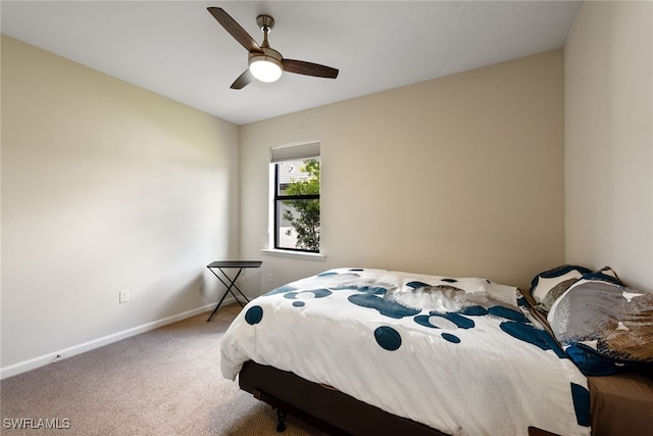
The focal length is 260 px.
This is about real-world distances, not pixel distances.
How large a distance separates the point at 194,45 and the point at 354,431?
2753 millimetres

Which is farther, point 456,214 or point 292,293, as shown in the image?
point 456,214

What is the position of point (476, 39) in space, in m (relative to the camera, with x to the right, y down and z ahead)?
(1.13, -1.34, 1.92)

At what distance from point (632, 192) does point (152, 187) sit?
367 centimetres

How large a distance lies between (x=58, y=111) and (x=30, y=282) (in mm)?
1406

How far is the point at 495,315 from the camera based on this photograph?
55.4 inches

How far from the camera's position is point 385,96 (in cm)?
270

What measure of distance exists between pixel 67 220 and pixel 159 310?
4.13 feet

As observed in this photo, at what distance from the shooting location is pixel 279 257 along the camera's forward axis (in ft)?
11.2

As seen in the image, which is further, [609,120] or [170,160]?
[170,160]

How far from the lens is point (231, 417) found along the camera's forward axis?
156 centimetres

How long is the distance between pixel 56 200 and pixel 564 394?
3.40 metres

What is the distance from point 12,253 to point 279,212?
242 centimetres

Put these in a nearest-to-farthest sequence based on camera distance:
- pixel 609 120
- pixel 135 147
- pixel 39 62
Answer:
pixel 609 120 → pixel 39 62 → pixel 135 147

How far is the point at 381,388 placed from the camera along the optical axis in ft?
3.77

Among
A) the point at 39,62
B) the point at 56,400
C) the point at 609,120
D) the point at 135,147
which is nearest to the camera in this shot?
the point at 609,120

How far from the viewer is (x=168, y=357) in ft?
7.25

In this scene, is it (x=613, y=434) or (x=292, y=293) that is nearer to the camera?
(x=613, y=434)

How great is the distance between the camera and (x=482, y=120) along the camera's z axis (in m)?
2.26

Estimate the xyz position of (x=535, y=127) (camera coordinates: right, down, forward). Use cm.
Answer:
(169, -74, 207)

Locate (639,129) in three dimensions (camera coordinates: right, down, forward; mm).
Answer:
(1353, -384, 1106)

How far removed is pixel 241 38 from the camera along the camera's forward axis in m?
1.51

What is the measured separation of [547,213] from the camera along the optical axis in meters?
2.05
